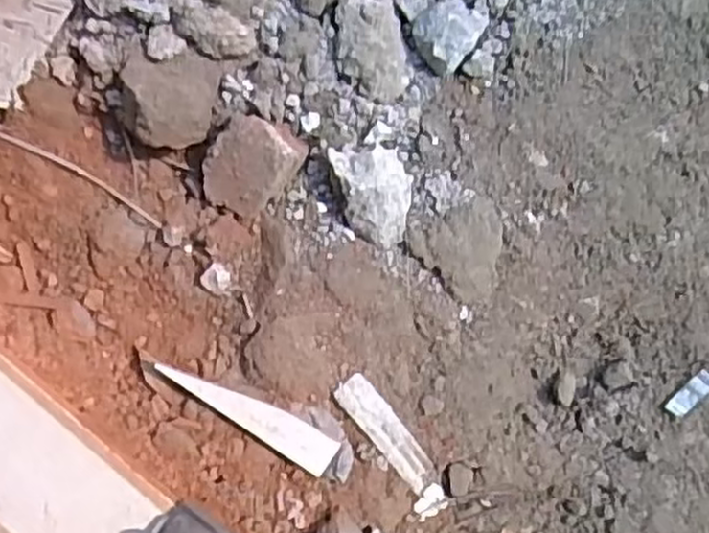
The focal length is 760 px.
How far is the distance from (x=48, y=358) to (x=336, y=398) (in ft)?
0.580

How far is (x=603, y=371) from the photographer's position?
1.377 ft

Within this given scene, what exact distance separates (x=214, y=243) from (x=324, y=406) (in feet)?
0.378

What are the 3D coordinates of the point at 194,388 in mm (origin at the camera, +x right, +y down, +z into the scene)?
(-93, 71, 437)

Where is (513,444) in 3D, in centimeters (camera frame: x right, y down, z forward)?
(9.0, 10.1, 43.1)

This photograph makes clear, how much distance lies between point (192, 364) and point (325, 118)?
165 millimetres

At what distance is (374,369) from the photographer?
1.433 feet

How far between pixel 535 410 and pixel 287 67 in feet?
0.781

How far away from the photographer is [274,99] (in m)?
0.428

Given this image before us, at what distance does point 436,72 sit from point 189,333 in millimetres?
212

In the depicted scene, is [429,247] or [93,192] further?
[93,192]

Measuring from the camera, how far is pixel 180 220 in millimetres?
456

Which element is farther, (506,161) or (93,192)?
(93,192)

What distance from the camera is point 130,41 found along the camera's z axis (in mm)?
423

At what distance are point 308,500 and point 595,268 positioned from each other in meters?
0.211

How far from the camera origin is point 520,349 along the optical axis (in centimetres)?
42.7

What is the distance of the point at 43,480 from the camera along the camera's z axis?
34.4 centimetres

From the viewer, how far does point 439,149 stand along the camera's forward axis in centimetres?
41.9

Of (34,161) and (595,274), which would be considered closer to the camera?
(595,274)

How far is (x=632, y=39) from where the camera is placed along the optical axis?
0.409 m

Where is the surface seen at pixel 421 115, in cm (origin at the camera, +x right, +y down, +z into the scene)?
(3.7, -8.4, 42.2)
